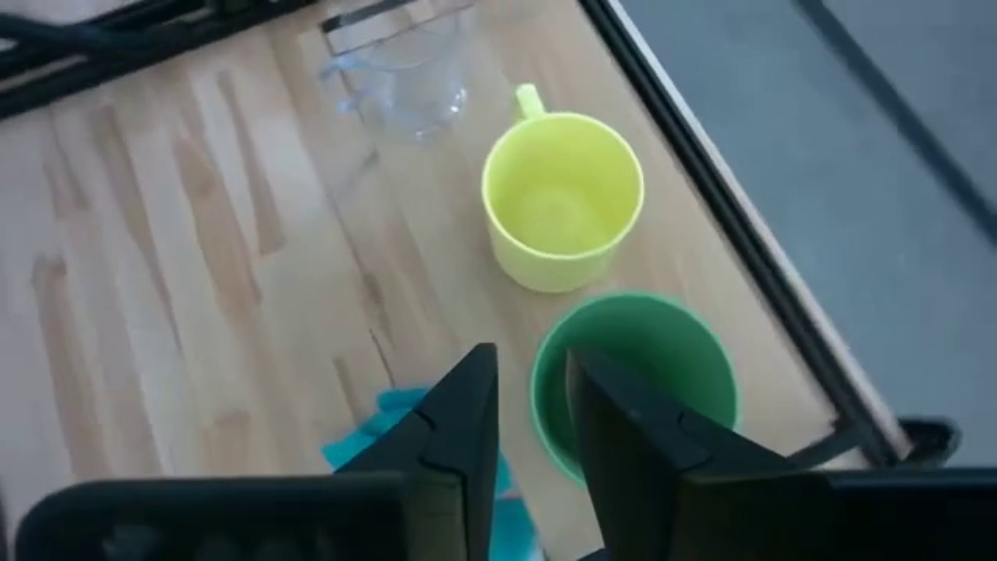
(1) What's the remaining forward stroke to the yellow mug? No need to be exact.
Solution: 22 centimeters
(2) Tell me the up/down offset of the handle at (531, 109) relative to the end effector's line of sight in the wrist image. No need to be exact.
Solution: Up by 4 centimeters
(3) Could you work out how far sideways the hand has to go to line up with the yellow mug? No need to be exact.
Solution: Right by 3 centimeters
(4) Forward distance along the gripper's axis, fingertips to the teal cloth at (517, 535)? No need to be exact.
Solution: 22 centimeters
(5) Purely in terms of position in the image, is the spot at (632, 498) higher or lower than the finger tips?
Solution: Lower
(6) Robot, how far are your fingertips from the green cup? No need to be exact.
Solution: 14 centimeters
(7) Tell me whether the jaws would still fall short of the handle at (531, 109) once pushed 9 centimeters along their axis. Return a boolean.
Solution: True
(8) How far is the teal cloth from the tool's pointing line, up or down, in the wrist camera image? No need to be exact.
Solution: Down by 29 centimeters
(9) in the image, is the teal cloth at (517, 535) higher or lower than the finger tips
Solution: Lower
